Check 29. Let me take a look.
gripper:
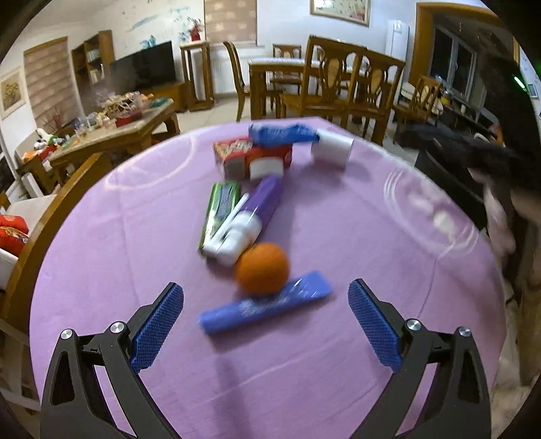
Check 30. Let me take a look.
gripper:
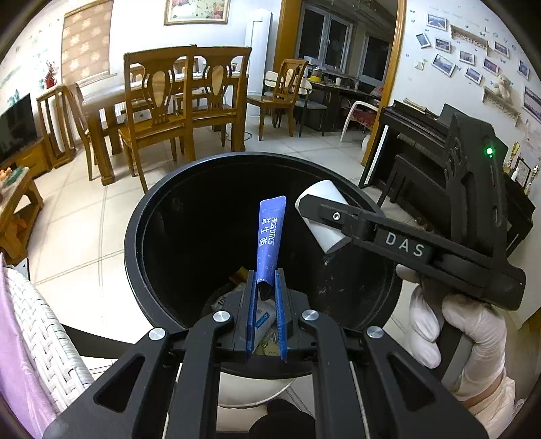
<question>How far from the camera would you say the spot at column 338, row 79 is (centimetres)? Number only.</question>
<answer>272.6</answer>
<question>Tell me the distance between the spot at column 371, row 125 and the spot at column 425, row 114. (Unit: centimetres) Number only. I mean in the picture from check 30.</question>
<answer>138.0</answer>
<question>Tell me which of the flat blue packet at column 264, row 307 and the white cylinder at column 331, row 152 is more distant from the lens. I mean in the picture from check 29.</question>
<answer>white cylinder</answer>
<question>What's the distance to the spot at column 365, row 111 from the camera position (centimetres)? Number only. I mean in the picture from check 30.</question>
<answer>237.4</answer>
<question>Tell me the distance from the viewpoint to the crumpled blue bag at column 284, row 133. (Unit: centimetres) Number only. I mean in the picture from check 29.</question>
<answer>20.9</answer>
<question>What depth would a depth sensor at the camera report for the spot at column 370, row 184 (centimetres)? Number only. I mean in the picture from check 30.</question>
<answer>173.6</answer>
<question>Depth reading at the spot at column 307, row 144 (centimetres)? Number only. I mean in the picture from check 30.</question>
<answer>229.5</answer>
